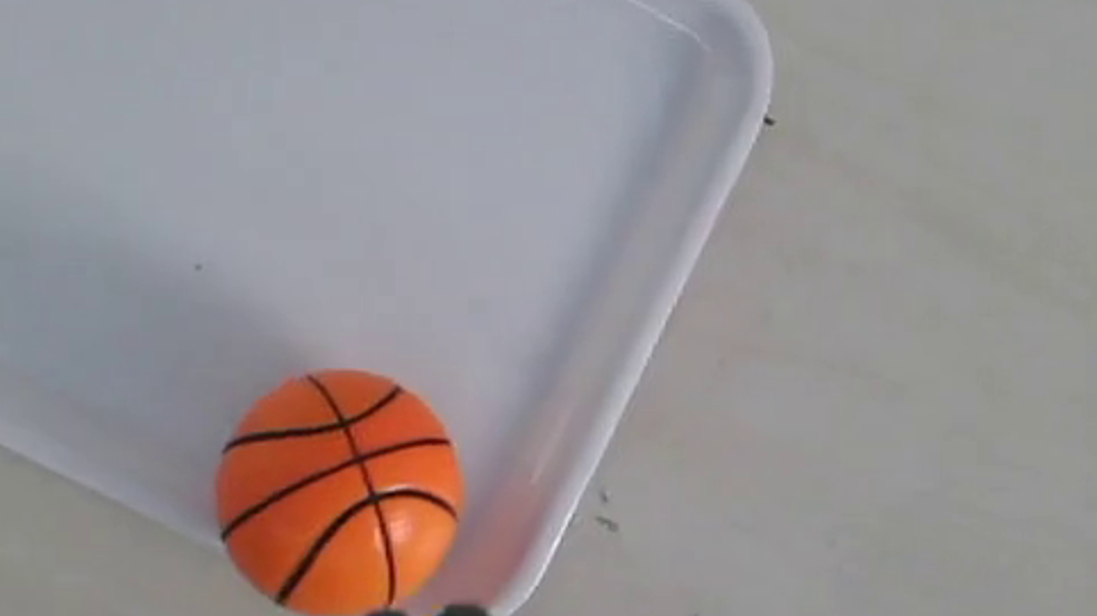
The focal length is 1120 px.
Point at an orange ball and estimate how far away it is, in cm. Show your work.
Location: (337, 487)
Edge pixels: (278, 600), (403, 386)
Apparent span = sqrt((403 - 278)^2 + (600 - 386)^2) = 248 px
Actual span: about 5.8 cm
Depth = focal length * actual span / apparent span = 1120 * 5.8 / 248 = 26.2 cm
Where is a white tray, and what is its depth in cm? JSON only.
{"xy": [162, 169], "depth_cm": 31.8}
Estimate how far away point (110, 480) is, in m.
0.31
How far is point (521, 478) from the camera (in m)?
0.31
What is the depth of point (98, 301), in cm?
31.4
